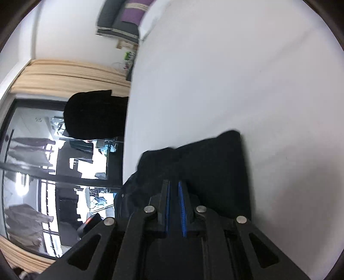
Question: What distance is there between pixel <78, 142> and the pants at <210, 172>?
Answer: Just about 272.2 centimetres.

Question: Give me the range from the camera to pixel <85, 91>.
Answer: Its depth is about 137.4 centimetres.

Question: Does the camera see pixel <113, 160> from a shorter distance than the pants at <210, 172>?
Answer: no

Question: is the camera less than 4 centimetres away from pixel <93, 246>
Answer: no

